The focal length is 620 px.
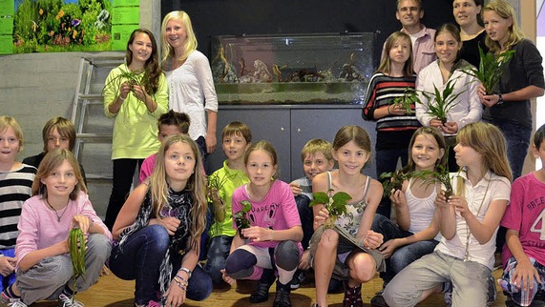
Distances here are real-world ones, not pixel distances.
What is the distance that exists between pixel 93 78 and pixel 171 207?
3011 millimetres

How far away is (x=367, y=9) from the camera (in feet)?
20.3

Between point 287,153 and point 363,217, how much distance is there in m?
2.52

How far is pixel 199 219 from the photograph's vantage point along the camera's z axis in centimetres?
316

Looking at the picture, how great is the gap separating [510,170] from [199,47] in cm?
397

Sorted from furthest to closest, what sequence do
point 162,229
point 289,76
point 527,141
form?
1. point 289,76
2. point 527,141
3. point 162,229

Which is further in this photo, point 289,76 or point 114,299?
point 289,76

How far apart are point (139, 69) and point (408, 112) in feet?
6.08

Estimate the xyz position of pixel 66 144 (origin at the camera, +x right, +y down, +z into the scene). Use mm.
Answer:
(-1324, -58, 4030)

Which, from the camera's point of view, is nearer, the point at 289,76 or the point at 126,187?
the point at 126,187

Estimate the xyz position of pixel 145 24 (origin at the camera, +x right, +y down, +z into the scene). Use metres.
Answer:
(-1.14, -1.16, 5.63)

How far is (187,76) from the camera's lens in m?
4.22

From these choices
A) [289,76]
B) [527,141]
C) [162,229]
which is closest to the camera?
[162,229]

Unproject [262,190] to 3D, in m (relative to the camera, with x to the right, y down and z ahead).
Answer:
(-0.05, 0.20, 3.38)

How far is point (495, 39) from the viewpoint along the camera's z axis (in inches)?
149

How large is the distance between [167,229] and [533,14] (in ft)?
11.5

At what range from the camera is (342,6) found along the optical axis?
6.25 meters

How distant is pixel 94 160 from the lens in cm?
573

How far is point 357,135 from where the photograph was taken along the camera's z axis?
318cm

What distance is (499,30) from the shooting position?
3725 millimetres

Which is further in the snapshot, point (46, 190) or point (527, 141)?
point (527, 141)

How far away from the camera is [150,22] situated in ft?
18.4

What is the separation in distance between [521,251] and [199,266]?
5.25ft
